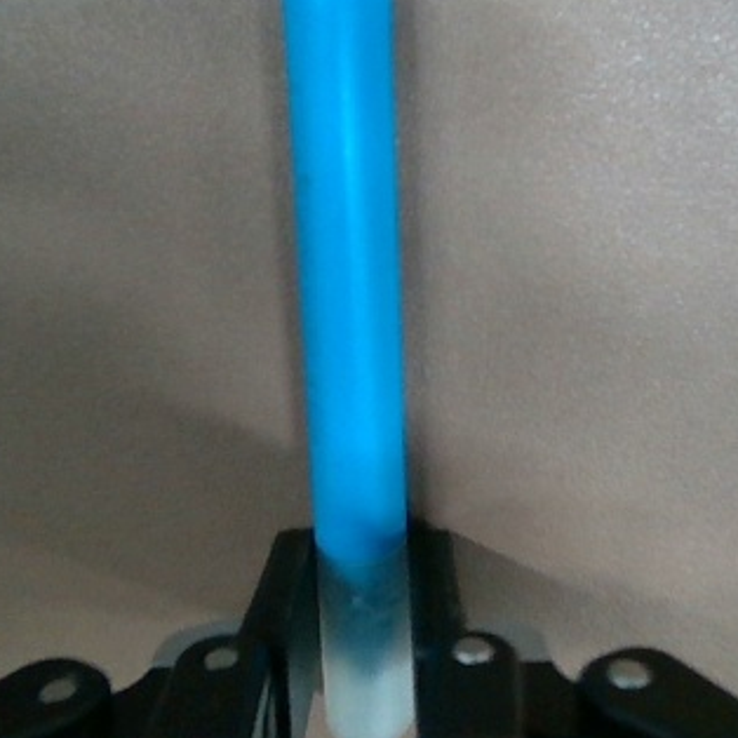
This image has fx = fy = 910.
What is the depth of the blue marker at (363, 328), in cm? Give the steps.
True size ≈ 1.4 cm
Endpoints: (304, 332), (400, 327)
Size in pixels = √((400 - 304)² + (332 - 327)²) = 96 px
Distance from the camera = focal length · true size / size in pixels = 910 · 1.4 / 96 = 13.3 cm
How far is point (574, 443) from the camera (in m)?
0.149
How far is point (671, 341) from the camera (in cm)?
14.5
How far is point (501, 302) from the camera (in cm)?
14.5
